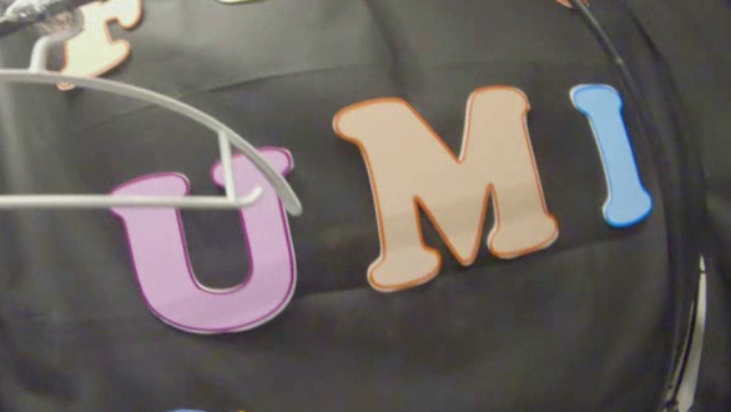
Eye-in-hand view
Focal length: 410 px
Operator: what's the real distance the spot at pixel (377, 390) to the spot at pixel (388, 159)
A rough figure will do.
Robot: Looks like 38 cm.
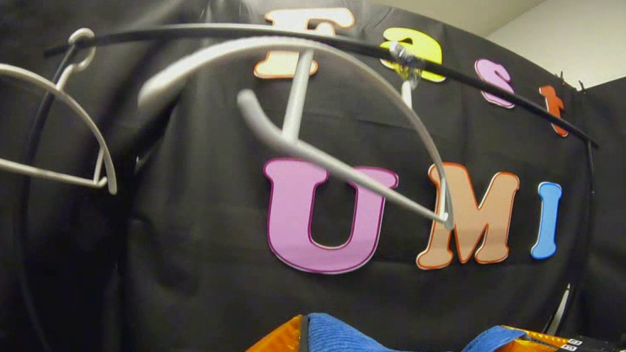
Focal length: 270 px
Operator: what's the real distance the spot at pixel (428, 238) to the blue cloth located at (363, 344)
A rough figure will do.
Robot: Looks like 55 cm.
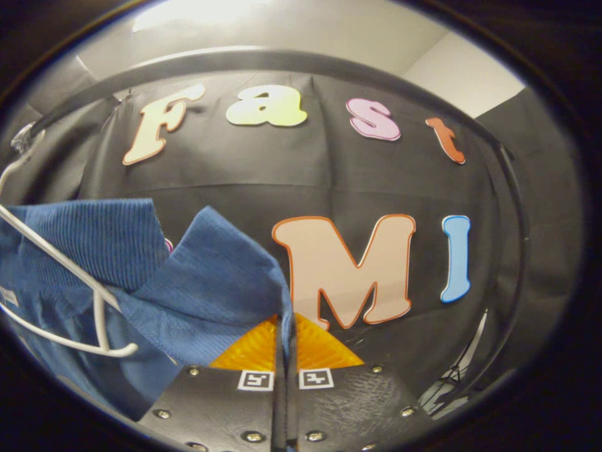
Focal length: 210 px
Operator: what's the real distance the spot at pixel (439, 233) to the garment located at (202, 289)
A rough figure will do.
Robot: Looks like 58 cm.
